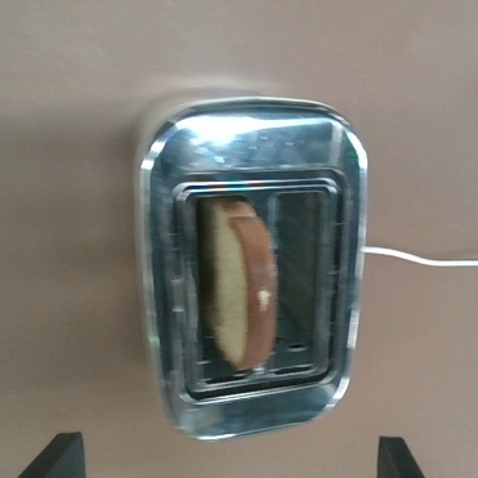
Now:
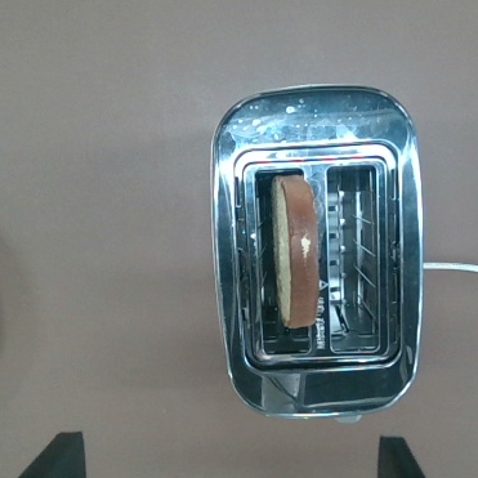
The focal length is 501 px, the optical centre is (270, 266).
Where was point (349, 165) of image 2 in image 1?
[297, 190]
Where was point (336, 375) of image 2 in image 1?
[274, 397]
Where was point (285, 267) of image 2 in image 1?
[237, 312]
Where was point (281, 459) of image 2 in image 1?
[191, 439]
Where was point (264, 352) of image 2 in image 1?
[202, 383]
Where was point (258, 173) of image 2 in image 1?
[195, 196]
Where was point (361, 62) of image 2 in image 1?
[281, 33]
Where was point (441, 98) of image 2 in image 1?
[359, 80]
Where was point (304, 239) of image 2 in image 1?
[264, 290]
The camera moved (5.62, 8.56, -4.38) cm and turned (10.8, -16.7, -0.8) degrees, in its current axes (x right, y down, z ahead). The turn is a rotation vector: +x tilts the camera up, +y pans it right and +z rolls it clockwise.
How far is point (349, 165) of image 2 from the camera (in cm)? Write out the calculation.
Same point in image 1: (297, 190)
Lens distortion: small
Without the rotation = (297, 190) rotated by (-10.8, 16.7, 0.8) degrees = (450, 285)
Shift in y = 285 - 165 = 120 px
Pixels from centre = 285 - 266 = 19 px
Depth = (focal length * move down - pixels from centre * move ahead) / shift = (501 * 8.56 - 19 * (-4.38)) / 120 = (4288.56 - (-83.22)) / 120 = 4371.78 / 120 = 36.4 cm
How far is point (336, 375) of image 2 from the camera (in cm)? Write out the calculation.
Same point in image 1: (274, 397)
Lens distortion: small
Without the rotation = (274, 397) rotated by (-10.8, 16.7, 0.8) degrees = (428, 516)
Shift in y = 516 - 375 = 141 px
Pixels from centre = 516 - 266 = 250 px
Depth = (focal length * move down - pixels from centre * move ahead) / shift = (501 * 8.56 - 250 * (-4.38)) / 141 = (4288.56 - (-1095)) / 141 = 5383.56 / 141 = 38.2 cm
